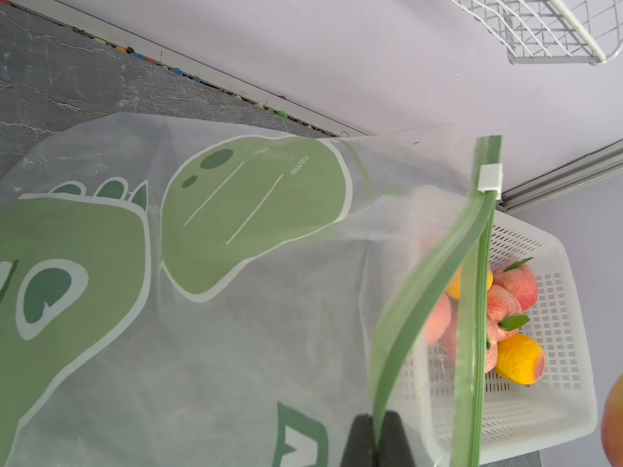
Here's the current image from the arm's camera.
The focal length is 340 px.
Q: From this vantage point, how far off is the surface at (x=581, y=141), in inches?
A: Approximately 19.4 inches.
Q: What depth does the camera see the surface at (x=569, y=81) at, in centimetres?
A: I'd say 39.5 centimetres.
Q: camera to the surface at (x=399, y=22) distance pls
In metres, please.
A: 0.357 metres or so.
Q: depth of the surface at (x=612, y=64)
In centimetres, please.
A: The depth is 36.3 centimetres.
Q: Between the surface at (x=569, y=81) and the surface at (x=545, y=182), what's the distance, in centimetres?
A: About 24.3 centimetres apart.
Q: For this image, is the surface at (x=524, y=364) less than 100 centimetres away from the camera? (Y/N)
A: Y.
